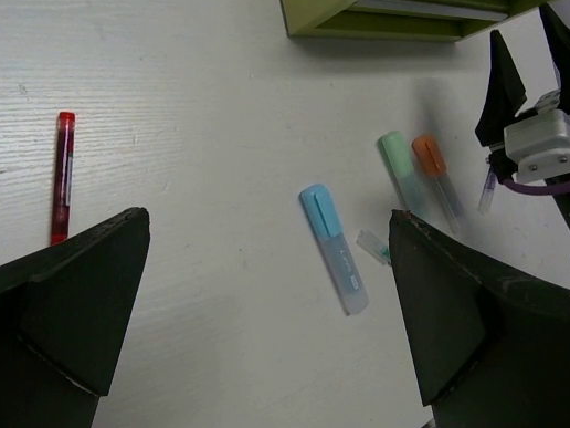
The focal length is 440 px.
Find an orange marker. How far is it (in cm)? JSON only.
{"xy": [426, 149], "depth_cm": 46.2}
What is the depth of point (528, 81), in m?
0.66
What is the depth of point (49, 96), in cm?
26.9
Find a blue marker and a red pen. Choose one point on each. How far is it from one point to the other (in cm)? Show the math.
Blue marker: pixel (316, 198), depth ≈ 36.2 cm
Red pen: pixel (65, 122), depth ≈ 26.8 cm
Gap across the image ≈ 17.2 cm
Depth gap = 36.2 - 26.8 = 9.4 cm
Distance = √(gap across the image² + depth gap²) = √(17.2² + 9.4²) = 19.6 cm
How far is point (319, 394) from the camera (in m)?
0.35
